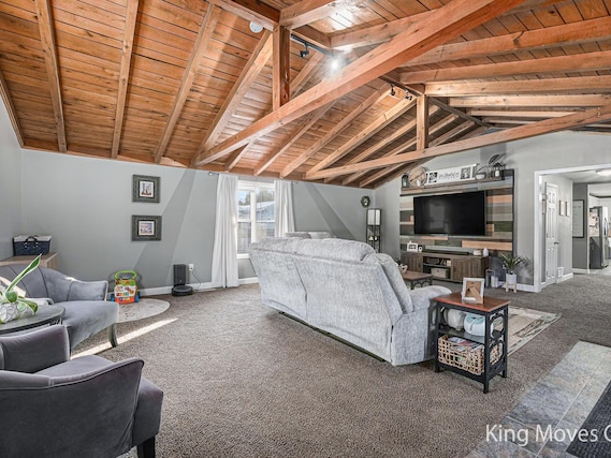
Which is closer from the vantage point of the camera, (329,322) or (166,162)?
(329,322)

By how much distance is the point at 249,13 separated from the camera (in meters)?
2.94

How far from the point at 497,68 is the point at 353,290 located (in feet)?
9.16

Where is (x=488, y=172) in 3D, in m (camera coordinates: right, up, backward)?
(3.62, 1.13, -6.19)

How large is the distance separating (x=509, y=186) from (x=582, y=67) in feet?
11.7

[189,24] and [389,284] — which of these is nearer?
[389,284]

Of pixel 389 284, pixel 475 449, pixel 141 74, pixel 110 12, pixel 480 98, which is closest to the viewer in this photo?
pixel 475 449

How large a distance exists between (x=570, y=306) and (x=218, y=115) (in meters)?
5.90

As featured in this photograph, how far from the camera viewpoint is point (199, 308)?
446cm

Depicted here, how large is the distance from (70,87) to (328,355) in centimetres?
420

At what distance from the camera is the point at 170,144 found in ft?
16.8

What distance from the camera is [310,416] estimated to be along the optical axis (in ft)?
6.42

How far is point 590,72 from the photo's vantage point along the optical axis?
324 centimetres

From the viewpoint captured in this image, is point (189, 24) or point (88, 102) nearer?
point (189, 24)

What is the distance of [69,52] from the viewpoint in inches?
127

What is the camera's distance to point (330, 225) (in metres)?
7.78

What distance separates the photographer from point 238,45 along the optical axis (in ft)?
11.7

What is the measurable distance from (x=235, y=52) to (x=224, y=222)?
10.3 feet

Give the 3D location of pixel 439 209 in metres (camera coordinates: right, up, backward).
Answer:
(2.96, 0.43, -6.88)

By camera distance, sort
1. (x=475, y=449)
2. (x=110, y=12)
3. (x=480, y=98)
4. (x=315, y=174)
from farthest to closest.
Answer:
(x=315, y=174) → (x=480, y=98) → (x=110, y=12) → (x=475, y=449)

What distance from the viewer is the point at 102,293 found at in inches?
122

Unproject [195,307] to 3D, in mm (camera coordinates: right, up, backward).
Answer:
(-1600, -1144, -4518)

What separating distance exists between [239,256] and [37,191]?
3362mm
